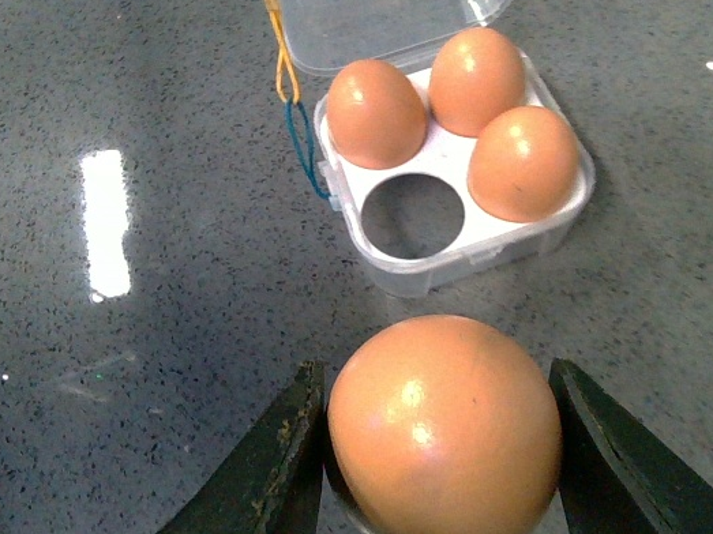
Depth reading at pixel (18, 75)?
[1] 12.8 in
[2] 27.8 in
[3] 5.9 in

[1]

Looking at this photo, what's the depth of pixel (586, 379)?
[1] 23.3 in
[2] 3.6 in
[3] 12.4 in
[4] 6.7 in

[2]

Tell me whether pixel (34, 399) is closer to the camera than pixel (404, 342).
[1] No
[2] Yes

[1]

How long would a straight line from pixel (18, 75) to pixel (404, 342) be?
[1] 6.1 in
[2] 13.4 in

[2]

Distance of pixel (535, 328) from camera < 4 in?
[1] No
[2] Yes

[1]

